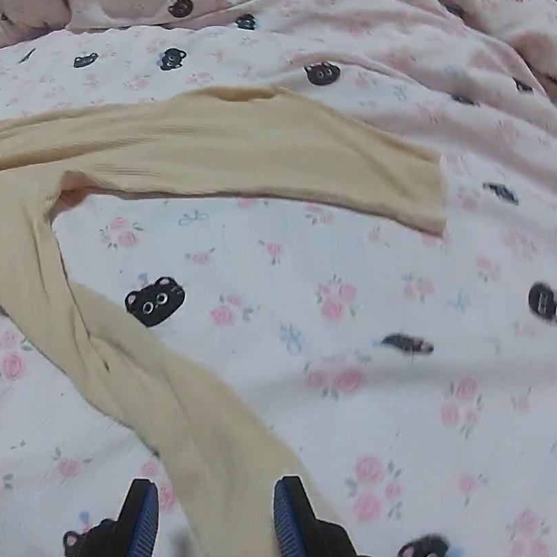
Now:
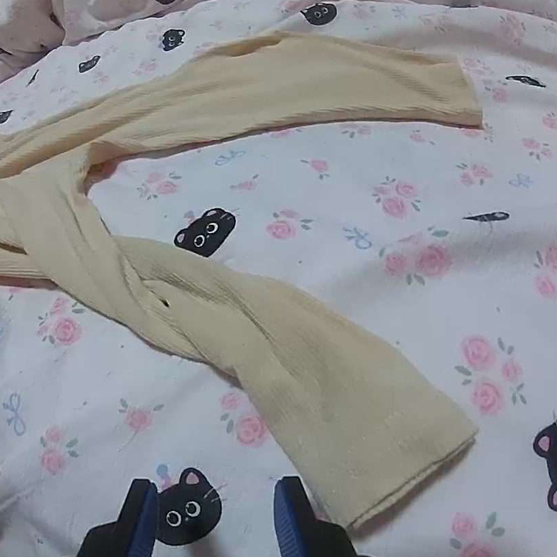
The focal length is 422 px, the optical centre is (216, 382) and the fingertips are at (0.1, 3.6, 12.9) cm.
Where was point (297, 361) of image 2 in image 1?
[211, 452]
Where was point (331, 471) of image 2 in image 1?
[222, 551]
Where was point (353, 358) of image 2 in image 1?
[255, 465]
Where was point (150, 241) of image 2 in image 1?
[102, 296]
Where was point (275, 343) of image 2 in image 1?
[195, 430]
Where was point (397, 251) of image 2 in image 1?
[319, 369]
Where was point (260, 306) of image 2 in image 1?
[187, 395]
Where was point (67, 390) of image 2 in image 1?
[7, 426]
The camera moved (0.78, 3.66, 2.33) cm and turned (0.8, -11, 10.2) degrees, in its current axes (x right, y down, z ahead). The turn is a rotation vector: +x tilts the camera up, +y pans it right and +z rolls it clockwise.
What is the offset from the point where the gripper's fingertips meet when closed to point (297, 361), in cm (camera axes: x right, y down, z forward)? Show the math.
Same point in image 1: (211, 452)
Lens distortion: small
Corrected for the turn = (211, 452) rotated by (-0.8, 11, -10.2) degrees = (306, 452)
Parallax in y = 452 - 361 = 91 px
Pixels from centre = 452 - 382 = 70 px
Depth = (focal length * move down - pixels from centre * move ahead) / parallax = (422 * 3.66 - 70 * 2.33) / 91 = (1544.52 - 163.1) / 91 = 1381.42 / 91 = 15.2 cm
Right of the camera = (x - centre x) * depth / focal length = (297 - 216) * 15.2 / 422 = 2.9 cm
Down from the camera = (y - centre y) * depth / focal length = (361 - 382) * 15.2 / 422 = -0.8 cm
Offset = (right, down, depth) - fingertips = (2.9, -0.8, 15.2) - (0.1, 3.6, 12.9) = (2.8, -4.4, 2.3) cm
Between the fingers? no
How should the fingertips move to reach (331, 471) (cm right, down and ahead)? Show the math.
Same point in image 1: (222, 551)
Lens distortion: too large to triangulate
Estimated depth: about 13.2 cm
Right of the camera: about 3.7 cm
Down from the camera: about 2.9 cm
Offset = (right, down, depth) - fingertips = (3.7, 2.9, 13.2) - (0.1, 3.6, 12.9) = (3.6, -0.7, 0.3) cm
Between the fingers? maybe
